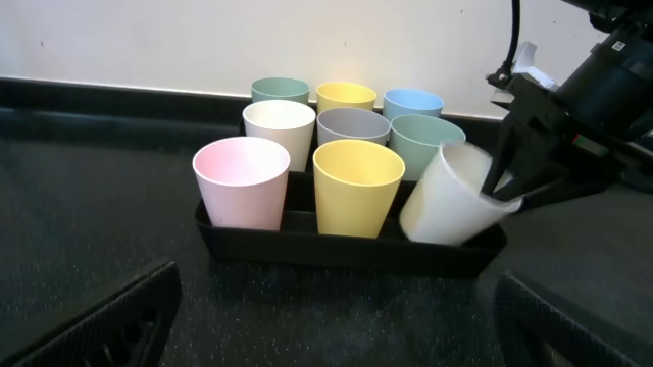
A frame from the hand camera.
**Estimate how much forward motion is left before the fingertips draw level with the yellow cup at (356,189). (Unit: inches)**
Approximately 6.1 inches

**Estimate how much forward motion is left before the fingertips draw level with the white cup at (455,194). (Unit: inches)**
Approximately 6.2 inches

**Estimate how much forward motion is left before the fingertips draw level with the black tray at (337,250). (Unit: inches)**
Approximately 6.1 inches

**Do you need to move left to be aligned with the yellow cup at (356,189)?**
No

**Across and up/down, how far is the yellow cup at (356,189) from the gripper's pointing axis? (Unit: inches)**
Right 0.7 inches, down 1.6 inches

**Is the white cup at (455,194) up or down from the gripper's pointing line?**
Down

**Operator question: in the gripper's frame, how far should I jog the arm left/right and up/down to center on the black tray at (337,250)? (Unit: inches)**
Right 0.2 inches, down 3.9 inches

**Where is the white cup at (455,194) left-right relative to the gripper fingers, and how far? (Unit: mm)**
Right 94 millimeters

